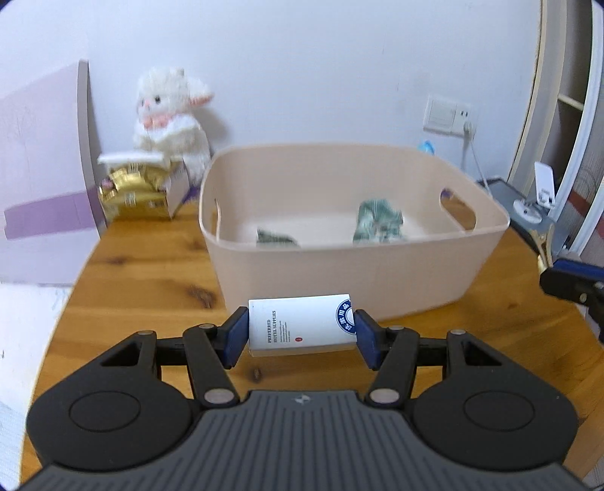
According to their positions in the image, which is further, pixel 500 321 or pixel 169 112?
pixel 169 112

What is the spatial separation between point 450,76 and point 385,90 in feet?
0.601

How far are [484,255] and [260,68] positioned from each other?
503 millimetres

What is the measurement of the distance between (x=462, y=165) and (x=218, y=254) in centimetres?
73.9

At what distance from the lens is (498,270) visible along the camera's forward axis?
33.6cm

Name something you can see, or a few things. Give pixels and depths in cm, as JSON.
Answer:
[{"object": "tabletop", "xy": [144, 271], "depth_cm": 30.6}, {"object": "beige bin", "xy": [340, 271], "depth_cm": 19.0}, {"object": "small white box", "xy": [300, 321], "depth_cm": 13.8}]

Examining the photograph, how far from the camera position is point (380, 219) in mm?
353

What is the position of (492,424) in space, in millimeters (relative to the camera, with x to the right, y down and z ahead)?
(41, 39, 42)

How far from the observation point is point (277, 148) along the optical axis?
1.055 ft

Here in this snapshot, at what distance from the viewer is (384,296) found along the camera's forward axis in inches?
8.79

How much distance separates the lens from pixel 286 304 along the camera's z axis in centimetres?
14.3

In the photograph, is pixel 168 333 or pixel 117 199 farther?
pixel 117 199

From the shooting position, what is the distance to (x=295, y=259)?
0.579ft

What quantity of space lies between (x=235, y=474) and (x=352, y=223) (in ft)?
1.205

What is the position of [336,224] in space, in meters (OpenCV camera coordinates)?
(0.047, -0.030, 0.384)

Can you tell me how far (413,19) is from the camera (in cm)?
42.1

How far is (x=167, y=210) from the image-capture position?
0.382 meters

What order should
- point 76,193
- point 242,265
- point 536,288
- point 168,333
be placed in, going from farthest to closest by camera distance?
1. point 76,193
2. point 536,288
3. point 168,333
4. point 242,265
